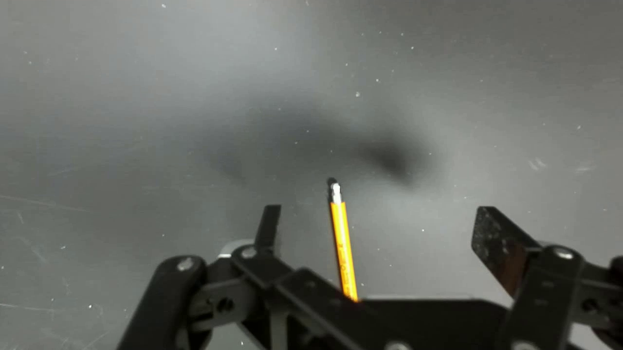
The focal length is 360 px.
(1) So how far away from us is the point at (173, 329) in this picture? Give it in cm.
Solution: 8.3
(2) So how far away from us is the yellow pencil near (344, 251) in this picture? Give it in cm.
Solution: 21.0
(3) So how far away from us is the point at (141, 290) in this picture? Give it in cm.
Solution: 21.6
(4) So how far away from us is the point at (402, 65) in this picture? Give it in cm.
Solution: 18.9
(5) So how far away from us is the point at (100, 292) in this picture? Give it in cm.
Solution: 21.5
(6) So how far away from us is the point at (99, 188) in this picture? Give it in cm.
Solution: 19.8
